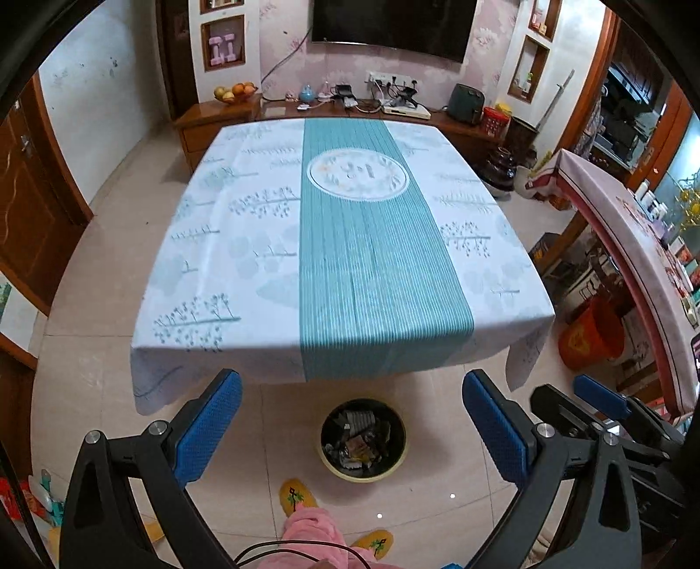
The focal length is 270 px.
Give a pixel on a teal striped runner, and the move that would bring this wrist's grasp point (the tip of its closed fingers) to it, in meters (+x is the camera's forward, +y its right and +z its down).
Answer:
(350,245), offset (0.258, 0.002, -0.109)

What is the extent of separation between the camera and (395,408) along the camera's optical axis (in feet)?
2.160

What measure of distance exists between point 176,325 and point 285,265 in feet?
0.555

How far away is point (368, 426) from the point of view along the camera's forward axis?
726 millimetres

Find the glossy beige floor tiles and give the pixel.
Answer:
(110, 350)

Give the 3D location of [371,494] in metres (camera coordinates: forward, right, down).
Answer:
(0.715, 0.072, 0.652)

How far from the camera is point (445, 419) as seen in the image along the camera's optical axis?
2.856 ft

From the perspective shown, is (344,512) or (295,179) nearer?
(295,179)

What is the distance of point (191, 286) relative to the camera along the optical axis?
328mm

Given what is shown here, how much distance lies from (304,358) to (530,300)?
0.359 m

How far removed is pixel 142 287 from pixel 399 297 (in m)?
1.297

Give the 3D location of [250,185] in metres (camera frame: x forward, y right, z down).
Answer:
(0.453, -0.186, -0.209)

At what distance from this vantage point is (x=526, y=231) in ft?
5.035

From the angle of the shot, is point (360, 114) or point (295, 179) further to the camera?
point (360, 114)

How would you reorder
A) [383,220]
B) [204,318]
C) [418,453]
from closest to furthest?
[204,318] < [383,220] < [418,453]

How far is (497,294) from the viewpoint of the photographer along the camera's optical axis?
14.48 inches

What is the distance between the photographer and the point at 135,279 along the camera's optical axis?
107.2 cm

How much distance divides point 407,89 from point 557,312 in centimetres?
168.3

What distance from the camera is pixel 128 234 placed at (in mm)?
1234
